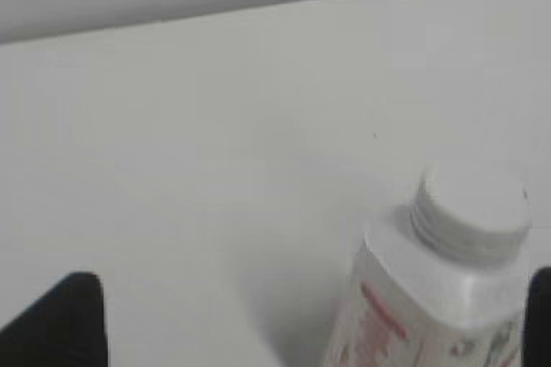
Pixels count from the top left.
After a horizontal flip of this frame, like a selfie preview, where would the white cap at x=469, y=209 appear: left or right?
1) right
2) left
2
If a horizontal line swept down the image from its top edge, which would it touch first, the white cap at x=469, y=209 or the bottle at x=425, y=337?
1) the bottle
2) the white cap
2
